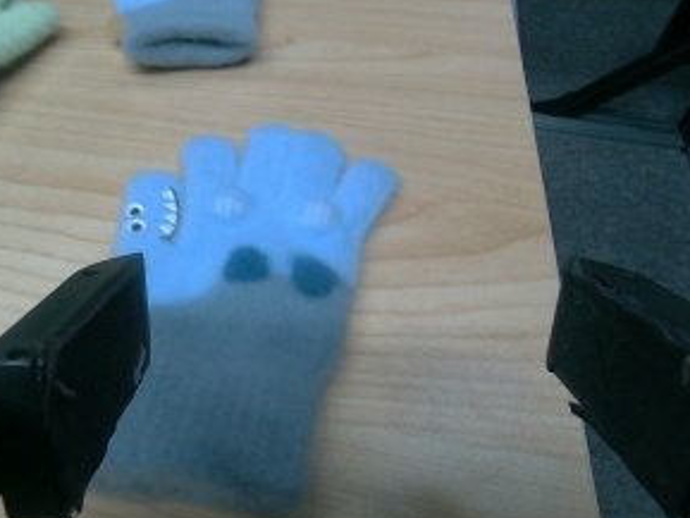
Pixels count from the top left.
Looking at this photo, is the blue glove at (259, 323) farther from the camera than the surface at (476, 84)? no
